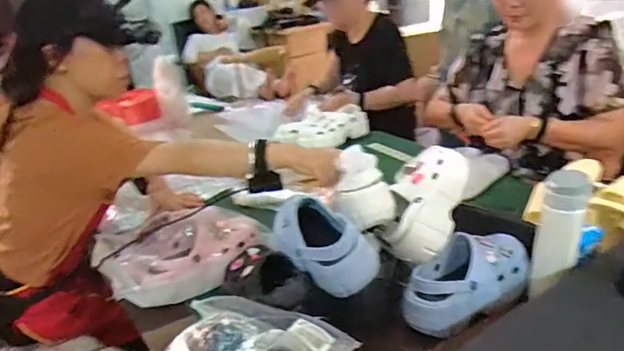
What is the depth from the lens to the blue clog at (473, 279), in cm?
84.1
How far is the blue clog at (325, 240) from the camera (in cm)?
81.6
